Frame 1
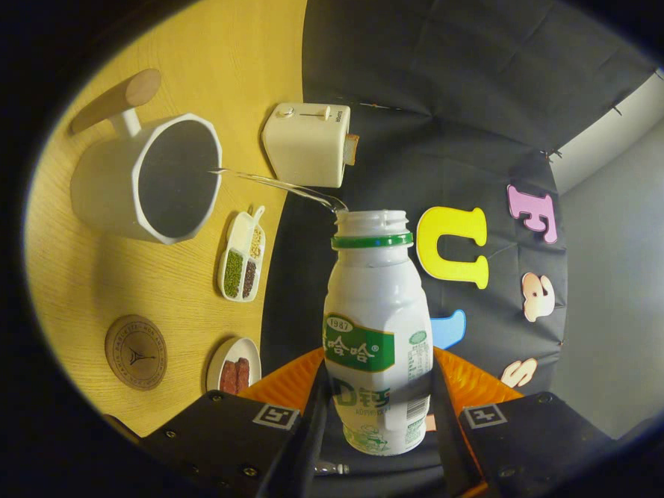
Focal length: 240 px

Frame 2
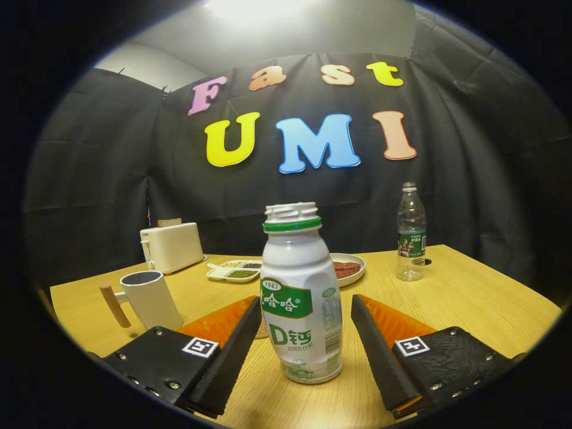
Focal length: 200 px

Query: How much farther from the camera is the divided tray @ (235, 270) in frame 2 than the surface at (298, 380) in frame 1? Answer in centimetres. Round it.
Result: 50 cm
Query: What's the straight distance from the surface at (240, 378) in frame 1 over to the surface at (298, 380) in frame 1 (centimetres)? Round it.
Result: 44 cm
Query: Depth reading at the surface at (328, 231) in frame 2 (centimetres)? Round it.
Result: 86 cm
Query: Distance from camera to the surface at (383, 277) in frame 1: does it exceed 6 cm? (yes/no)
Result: Yes
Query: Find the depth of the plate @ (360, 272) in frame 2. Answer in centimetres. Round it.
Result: 39 cm
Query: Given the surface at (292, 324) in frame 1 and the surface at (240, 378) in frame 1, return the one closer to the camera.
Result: The surface at (240, 378) in frame 1
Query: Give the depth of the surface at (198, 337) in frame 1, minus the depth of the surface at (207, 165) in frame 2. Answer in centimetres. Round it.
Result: -72 cm
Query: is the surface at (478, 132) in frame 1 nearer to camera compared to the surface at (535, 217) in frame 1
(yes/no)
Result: No
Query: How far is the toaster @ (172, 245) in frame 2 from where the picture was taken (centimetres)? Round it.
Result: 69 cm
